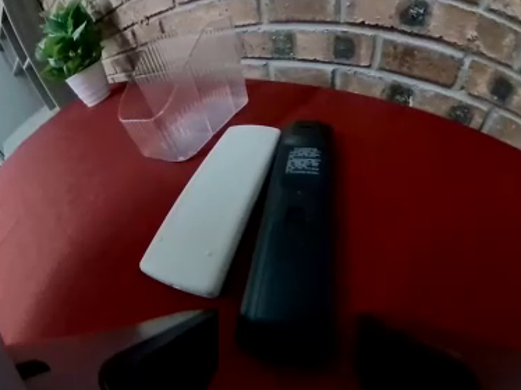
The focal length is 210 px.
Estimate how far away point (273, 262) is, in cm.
11.8
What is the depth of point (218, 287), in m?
0.120
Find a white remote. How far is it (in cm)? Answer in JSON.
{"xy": [209, 209], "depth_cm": 15.0}
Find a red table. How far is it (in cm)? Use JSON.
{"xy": [442, 209], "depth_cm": 14.7}
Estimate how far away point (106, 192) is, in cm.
19.7
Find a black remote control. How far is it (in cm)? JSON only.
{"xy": [291, 230], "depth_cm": 12.9}
